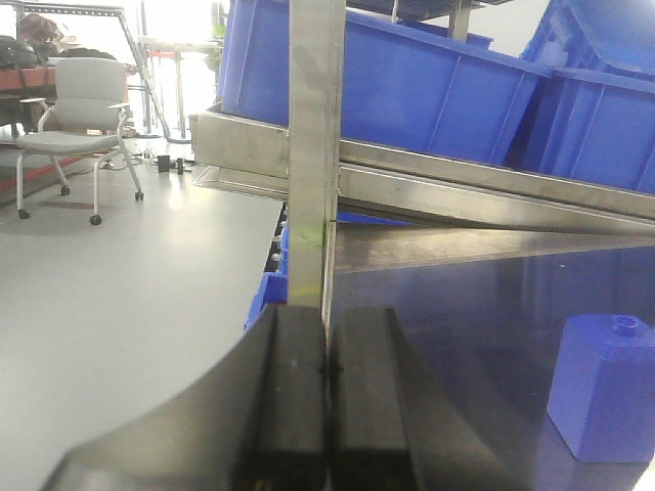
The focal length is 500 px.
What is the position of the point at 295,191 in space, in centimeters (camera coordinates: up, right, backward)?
(4.0, -2.3, -62.6)

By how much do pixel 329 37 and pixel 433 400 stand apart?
548 millimetres

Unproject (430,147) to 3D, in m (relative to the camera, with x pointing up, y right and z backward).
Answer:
(0.110, 0.168, -0.733)

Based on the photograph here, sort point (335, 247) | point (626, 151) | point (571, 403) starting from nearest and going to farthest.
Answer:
point (571, 403) → point (335, 247) → point (626, 151)

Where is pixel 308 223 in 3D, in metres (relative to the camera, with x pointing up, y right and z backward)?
(0.000, -0.007, -0.639)

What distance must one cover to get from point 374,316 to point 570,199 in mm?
668

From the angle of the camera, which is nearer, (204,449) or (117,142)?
(204,449)

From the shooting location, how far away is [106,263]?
1.96 metres

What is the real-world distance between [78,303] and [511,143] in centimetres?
144.2

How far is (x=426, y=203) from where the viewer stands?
64.7 cm

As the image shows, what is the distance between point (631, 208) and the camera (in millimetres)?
691

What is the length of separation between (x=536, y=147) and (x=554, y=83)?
0.09m

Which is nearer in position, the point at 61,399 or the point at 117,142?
the point at 61,399

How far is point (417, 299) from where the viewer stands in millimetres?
460

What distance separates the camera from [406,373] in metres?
0.09

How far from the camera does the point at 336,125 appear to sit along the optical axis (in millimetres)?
608

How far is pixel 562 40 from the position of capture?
761mm

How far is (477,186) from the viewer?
678mm

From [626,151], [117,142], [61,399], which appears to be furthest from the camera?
[117,142]

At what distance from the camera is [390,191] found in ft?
2.10

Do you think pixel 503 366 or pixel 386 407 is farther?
pixel 503 366

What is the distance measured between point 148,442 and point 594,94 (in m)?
0.74

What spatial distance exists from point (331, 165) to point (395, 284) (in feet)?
0.65
